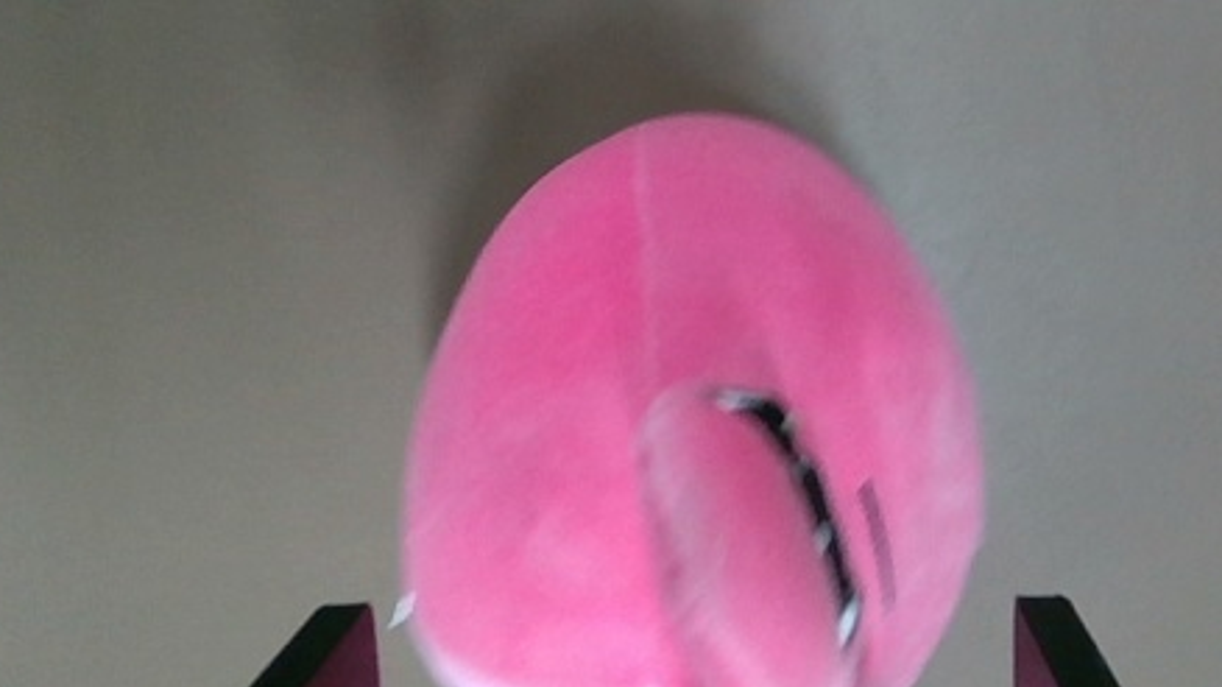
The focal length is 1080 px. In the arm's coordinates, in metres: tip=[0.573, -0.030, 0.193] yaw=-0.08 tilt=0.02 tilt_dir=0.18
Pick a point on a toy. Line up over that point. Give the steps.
Toy: pixel (679, 445)
Spot straight below the gripper: (700, 571)
Offset right in the image ≈ -0.003 m
Offset up in the image ≈ 0.018 m
Image right, in the arm's axes = (cos(yaw), sin(yaw)) = (cos(-0.08), sin(-0.08)) = (0.997, -0.080)
Image up, in the arm's axes = (-sin(yaw), cos(yaw)) = (0.080, 0.997)
Move = offset right × image right + offset up × image up = -0.003 × (0.997, -0.080) + 0.018 × (0.080, 0.997) = (-0.002, 0.018) m
Goal = tip + move = (0.573, -0.030) + (-0.002, 0.018) = (0.571, -0.012) m
Length of the move = √((-0.002)² + 0.018²) = 0.018 m
Lined up already (within 0.02 m)? 0.018 < 0.02, so yes
